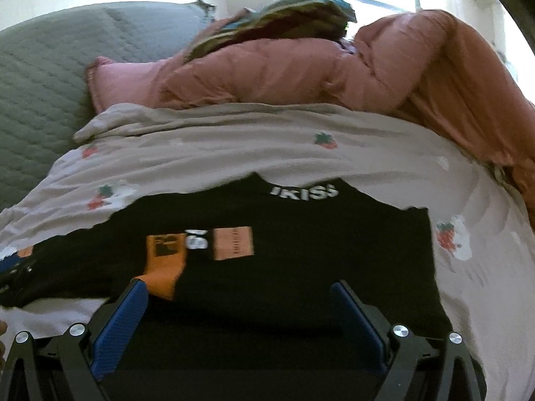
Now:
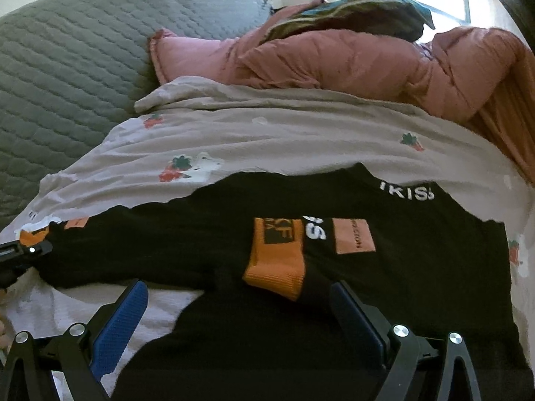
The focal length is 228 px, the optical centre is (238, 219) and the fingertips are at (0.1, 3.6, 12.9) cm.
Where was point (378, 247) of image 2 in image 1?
[257, 251]
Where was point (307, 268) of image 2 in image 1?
[183, 275]
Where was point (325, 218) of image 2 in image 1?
[210, 229]
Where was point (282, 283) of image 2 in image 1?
[158, 288]
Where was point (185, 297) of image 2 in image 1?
[97, 303]
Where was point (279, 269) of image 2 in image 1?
[159, 277]
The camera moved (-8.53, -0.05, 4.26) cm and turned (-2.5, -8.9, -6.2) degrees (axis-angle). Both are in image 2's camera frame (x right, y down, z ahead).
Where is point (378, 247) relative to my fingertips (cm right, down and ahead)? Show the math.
In image 1: (257, 251)
Lens distortion: too large to triangulate
Depth by eye ≈ 19.7 cm
Right of the camera ≈ 14.1 cm
Down from the camera ≈ 2.8 cm
Offset = (right, down, depth) - fingertips = (14.1, 2.8, 19.7) - (0.1, 3.6, 12.9) = (14.0, -0.8, 6.8) cm
Between the fingers? no
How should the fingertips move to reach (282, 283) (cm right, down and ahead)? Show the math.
In image 1: (158, 288)
Lens distortion: too large to triangulate
Depth by eye ≈ 17.6 cm
Right of the camera ≈ 3.5 cm
Down from the camera ≈ 5.1 cm
Offset = (right, down, depth) - fingertips = (3.5, 5.1, 17.6) - (0.1, 3.6, 12.9) = (3.4, 1.5, 4.7) cm
Between the fingers? no
